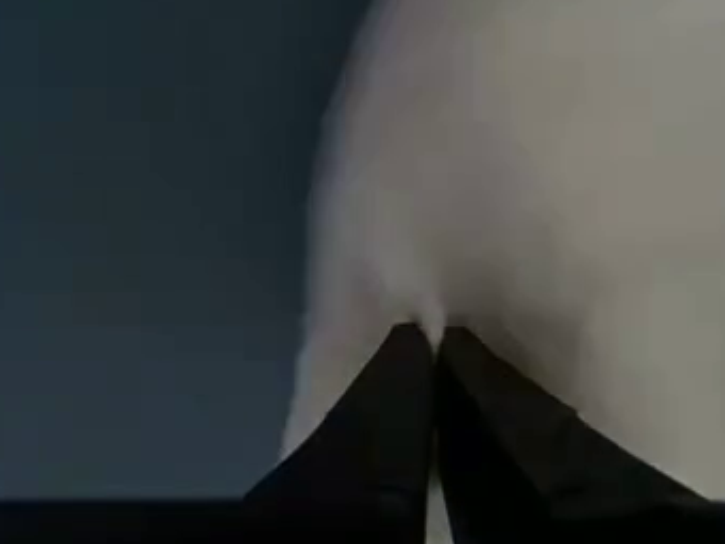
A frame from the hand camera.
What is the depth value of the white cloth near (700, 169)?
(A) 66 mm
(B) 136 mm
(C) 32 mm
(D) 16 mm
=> (B) 136 mm
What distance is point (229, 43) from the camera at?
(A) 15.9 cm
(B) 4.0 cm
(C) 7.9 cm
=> (A) 15.9 cm
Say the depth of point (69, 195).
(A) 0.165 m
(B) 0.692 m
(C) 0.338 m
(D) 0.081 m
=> (A) 0.165 m
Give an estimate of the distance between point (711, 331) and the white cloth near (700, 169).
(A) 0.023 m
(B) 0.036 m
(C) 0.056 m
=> (B) 0.036 m
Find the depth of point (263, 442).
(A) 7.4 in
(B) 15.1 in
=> (A) 7.4 in
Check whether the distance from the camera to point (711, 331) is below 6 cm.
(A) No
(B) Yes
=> (A) No
